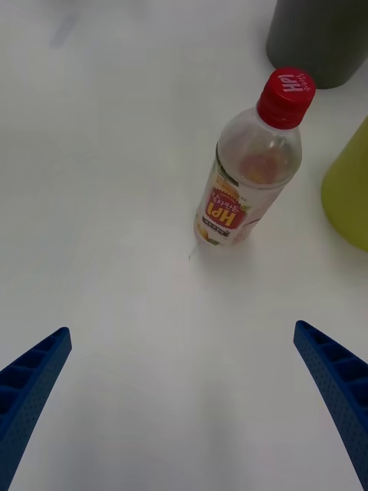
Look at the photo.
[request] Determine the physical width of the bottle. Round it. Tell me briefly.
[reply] Around 6 cm across.
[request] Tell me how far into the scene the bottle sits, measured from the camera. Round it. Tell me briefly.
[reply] I'd estimate 23 cm.
